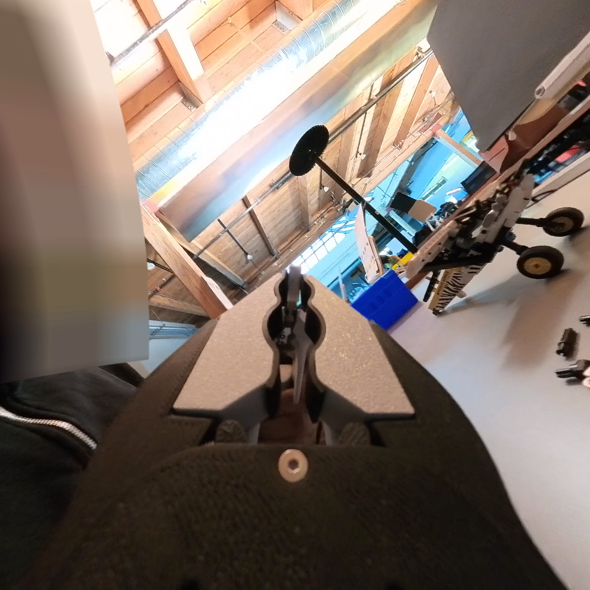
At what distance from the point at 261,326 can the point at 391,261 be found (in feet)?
17.138

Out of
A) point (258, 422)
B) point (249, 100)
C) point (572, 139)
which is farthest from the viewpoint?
point (249, 100)

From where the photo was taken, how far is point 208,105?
207.7 cm

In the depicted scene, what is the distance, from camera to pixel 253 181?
2.685 metres

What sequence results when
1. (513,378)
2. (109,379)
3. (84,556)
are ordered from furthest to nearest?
(109,379) → (513,378) → (84,556)

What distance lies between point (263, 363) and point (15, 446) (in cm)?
21.9

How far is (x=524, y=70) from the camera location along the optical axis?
357mm

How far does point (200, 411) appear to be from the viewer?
6.4 cm

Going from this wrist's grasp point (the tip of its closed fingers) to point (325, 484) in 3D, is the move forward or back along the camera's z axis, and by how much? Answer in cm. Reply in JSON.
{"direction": "back", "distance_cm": 10.5}

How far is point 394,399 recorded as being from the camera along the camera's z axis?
6.7 cm

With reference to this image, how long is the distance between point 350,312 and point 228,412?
0.190 feet

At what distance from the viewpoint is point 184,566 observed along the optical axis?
0.126 ft

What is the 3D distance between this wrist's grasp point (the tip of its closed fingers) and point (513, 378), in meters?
0.156

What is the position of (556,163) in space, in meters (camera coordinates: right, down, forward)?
(2.151, -1.082, 2.039)

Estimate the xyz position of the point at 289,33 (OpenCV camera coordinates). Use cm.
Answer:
(-4.6, -224.3, 212.7)

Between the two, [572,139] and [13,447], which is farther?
[572,139]

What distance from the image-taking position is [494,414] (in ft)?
0.480

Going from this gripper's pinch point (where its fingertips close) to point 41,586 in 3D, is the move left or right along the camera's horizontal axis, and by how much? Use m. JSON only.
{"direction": "left", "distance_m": 0.040}

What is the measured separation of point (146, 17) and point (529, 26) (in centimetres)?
273.2

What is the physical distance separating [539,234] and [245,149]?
9.596 ft

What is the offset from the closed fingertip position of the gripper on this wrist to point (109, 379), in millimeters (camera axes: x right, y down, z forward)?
(-205, 108, 121)

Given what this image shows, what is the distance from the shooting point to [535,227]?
1.243ft

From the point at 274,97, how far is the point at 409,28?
2.002 meters

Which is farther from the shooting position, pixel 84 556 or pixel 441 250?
pixel 441 250

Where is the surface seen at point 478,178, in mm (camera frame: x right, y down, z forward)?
(2122, -1344, 2861)

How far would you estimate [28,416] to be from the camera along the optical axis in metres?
0.193

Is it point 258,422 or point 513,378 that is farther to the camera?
point 513,378
